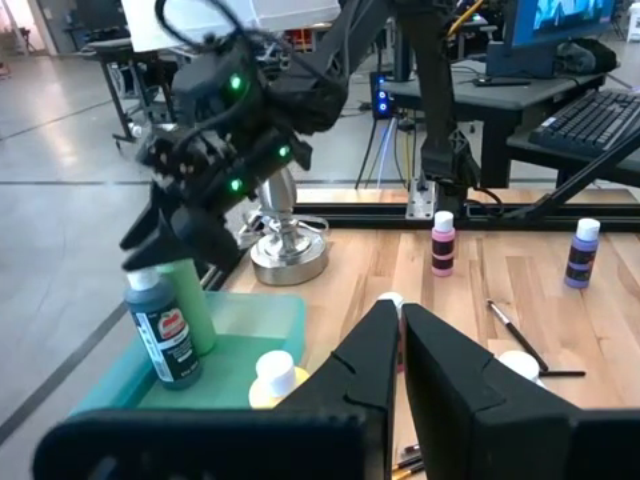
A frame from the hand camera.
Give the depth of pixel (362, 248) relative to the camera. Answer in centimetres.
61 centimetres
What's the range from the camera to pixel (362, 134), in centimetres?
314 centimetres
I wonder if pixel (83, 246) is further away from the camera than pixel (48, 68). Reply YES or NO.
NO
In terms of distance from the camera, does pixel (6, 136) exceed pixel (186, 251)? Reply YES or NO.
YES
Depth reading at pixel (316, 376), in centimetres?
7 centimetres
